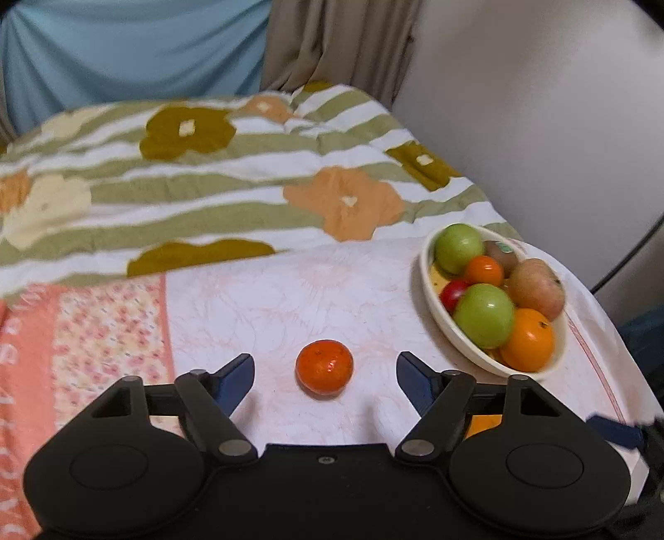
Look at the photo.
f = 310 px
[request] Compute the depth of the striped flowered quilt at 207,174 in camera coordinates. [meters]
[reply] The distance between the lens and the striped flowered quilt at 207,174 is 0.612 m.
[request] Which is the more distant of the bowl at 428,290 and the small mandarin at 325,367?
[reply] Of the bowl at 428,290 and the small mandarin at 325,367, the camera is farther from the bowl.
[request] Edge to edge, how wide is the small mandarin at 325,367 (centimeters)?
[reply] For the small mandarin at 325,367, the width is 3.9 cm.
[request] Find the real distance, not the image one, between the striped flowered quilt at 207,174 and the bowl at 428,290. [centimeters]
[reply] The actual distance between the striped flowered quilt at 207,174 and the bowl at 428,290 is close to 55.9 cm.
